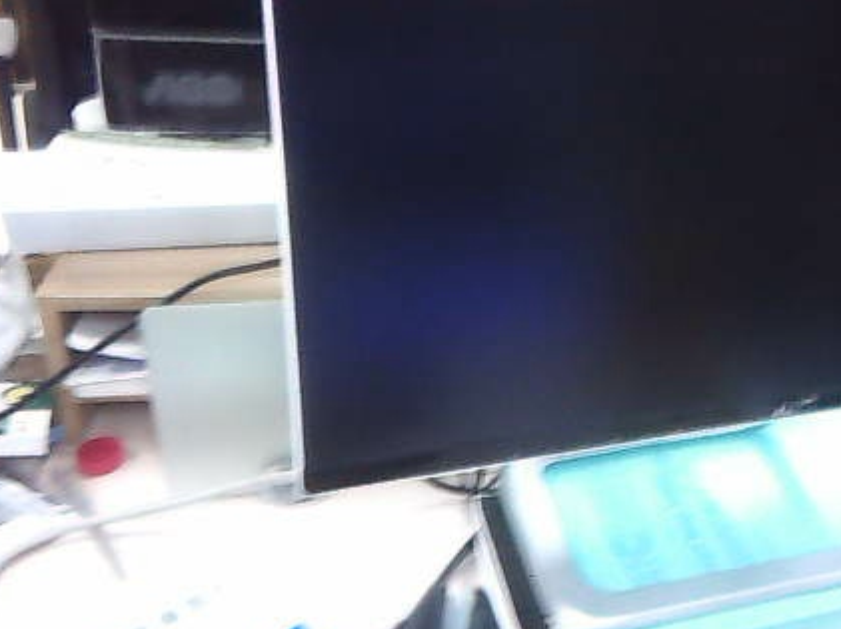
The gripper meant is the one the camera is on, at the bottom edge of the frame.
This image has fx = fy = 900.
**Question:** How should I move, left or right, to get my gripper in line with the monitor seen at (x=710, y=94)?
**Answer:** right

**Question:** How far does the hand have to reach forward to get level with the monitor seen at (x=710, y=94) (centimeters)? Just the number.
**Answer:** 30.9

